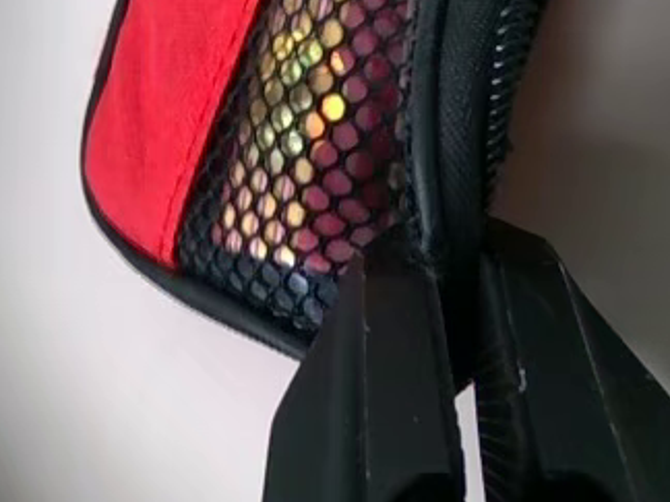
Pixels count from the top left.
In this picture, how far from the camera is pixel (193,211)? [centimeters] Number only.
13.9

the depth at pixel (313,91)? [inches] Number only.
4.3

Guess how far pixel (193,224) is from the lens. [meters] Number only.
0.138

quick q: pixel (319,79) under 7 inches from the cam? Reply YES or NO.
YES

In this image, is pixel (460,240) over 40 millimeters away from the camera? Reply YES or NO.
YES

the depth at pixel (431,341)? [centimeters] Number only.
7.2

